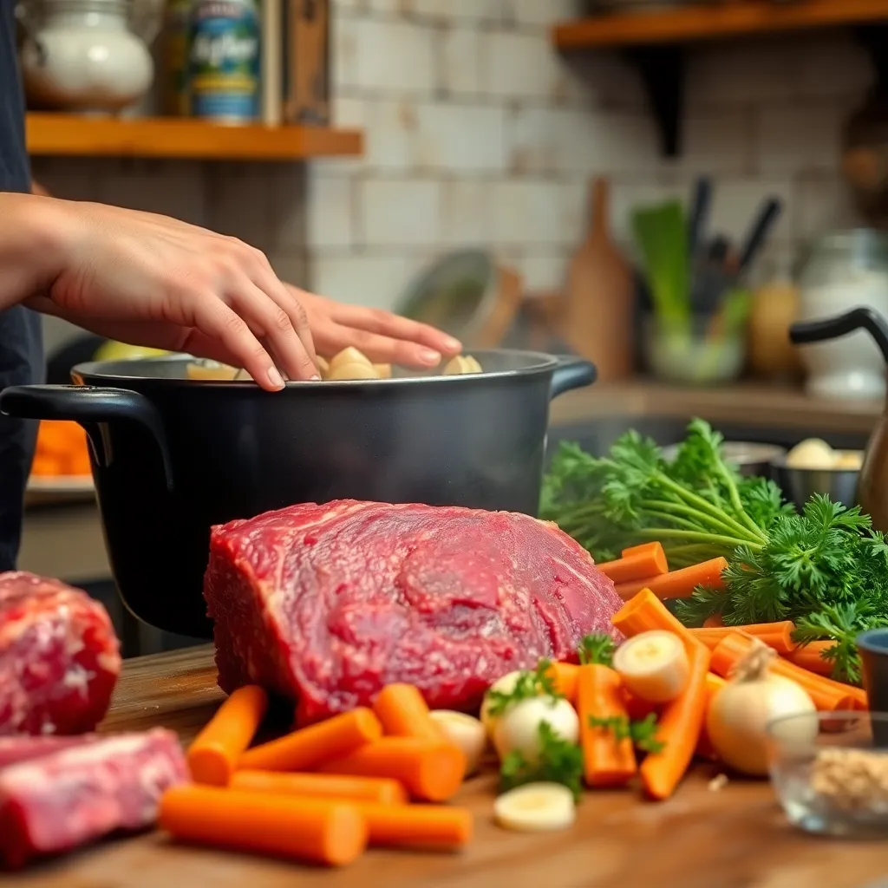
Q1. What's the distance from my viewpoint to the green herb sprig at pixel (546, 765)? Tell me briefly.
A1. Roughly 1.11 metres from the viewpoint.

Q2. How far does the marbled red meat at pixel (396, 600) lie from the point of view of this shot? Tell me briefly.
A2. 1.19 metres or so.

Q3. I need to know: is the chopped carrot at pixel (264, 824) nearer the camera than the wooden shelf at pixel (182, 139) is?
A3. yes

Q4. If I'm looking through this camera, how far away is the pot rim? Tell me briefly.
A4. Roughly 1.28 metres.

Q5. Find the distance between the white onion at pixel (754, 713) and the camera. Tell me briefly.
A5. It's about 1.12 metres away.

